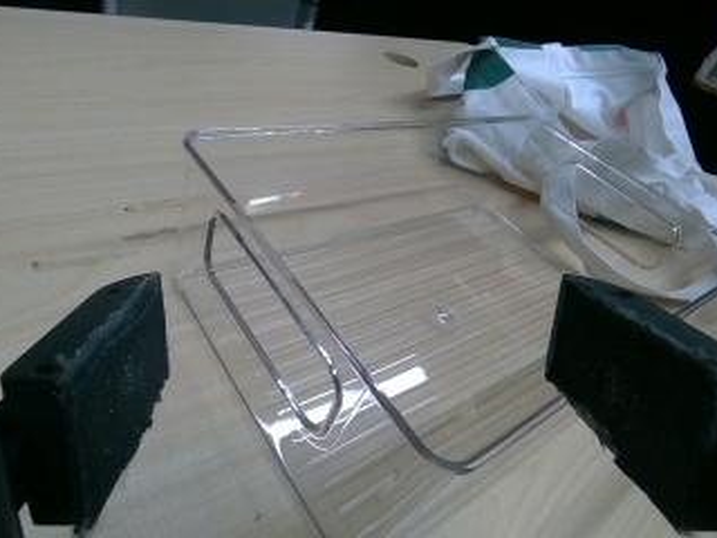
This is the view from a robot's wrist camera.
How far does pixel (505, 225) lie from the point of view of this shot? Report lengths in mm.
388mm
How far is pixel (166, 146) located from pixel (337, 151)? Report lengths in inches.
5.3in
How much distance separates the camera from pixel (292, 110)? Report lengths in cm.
42.5cm
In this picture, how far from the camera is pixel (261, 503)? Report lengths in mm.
176mm
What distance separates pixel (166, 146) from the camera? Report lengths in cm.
32.5cm
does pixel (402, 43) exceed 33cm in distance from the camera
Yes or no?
Yes
